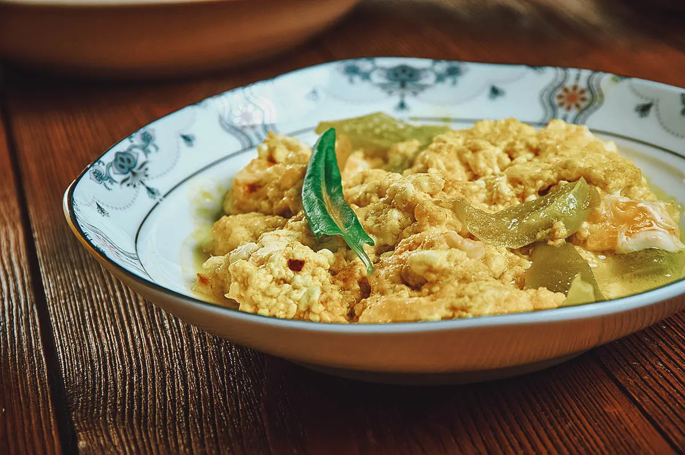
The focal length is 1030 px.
Please tell me the depth of the green pepper slice at (531, 215) as seen from the camera.
357 millimeters
Checking: how far is the green pepper slice at (531, 215) from the surface at (321, 96)?
147 millimeters
What's the camera's distance to the surface at (321, 96)?
470 millimeters
Please tell me the depth of the surface at (88, 271) as seen from the camera.
403 millimeters
Ranking the surface at (517, 345) and the surface at (144, 52) by distance from the camera, which comes out farther?
the surface at (144, 52)
How far apart, point to point, are the surface at (517, 345) and the surface at (144, 52)?
303 millimeters
